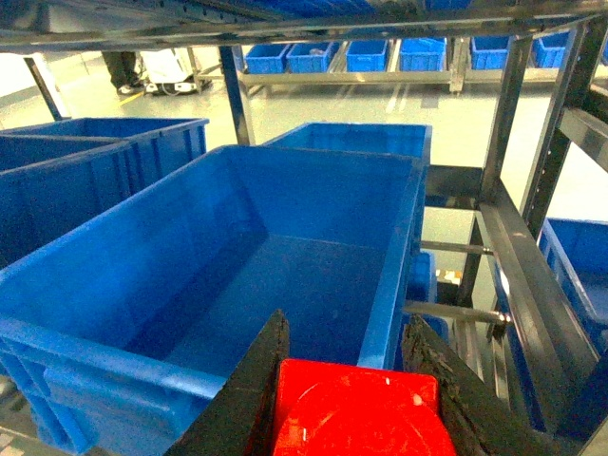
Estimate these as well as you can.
| camera-to-shelf at <532, 275> distance (mm) | 591 |
| camera-to-red block at <356, 413> distance (mm) | 66 |
| Euclidean the red block at <356, 413>–the shelf at <532, 275> (mm) | 625 |
| camera depth of the dark blue crate at <238, 275> (mm) | 586 |
